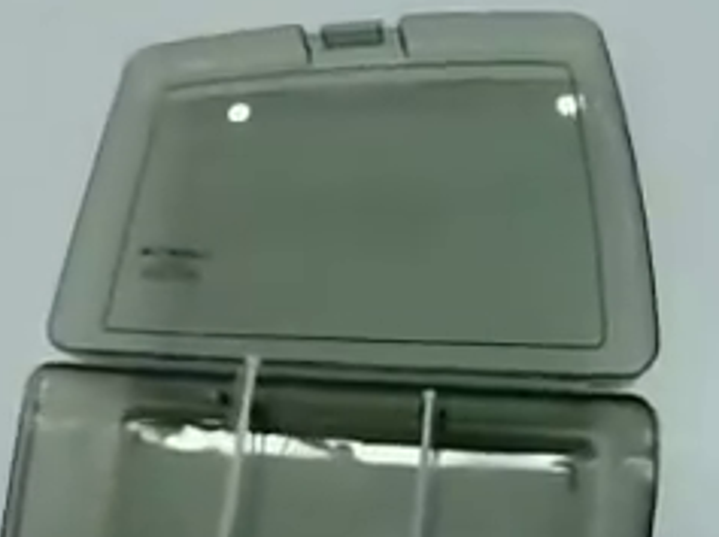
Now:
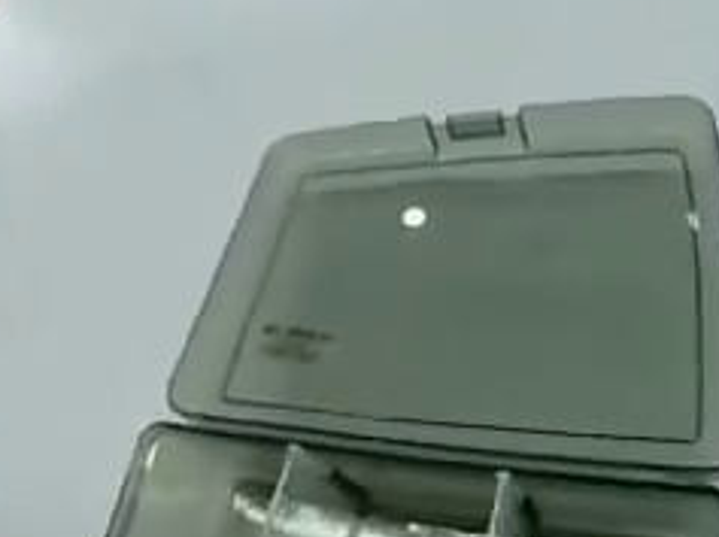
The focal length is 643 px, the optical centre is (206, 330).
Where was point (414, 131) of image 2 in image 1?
[285, 40]
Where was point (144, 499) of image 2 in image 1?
[38, 445]
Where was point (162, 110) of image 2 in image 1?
[1, 24]
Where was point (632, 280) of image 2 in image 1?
[524, 191]
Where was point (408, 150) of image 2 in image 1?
[279, 59]
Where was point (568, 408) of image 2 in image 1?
[472, 318]
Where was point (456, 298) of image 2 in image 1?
[344, 211]
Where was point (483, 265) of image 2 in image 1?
[369, 176]
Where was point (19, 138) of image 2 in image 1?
out of view
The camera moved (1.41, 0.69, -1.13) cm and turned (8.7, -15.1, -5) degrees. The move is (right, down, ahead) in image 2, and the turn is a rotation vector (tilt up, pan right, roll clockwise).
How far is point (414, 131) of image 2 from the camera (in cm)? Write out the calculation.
In image 1: (285, 40)
Lens distortion: too large to triangulate
Estimated depth ≈ 20.4 cm
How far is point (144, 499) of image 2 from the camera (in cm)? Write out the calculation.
In image 1: (38, 445)
Lens distortion: small
Without the rotation = (38, 445) rotated by (-8.7, 15.1, 5) degrees = (195, 536)
Shift in x = 195 - 144 = 51 px
Pixels from centre = 195 - 206 = -11 px
Depth = (focal length · move right - pixels from centre · move ahead) / shift = (643 · 1.41 - (-11) · (-1.13)) / 51 = (906.63 - 12.43) / 51 = 894.2 / 51 = 17.5 cm
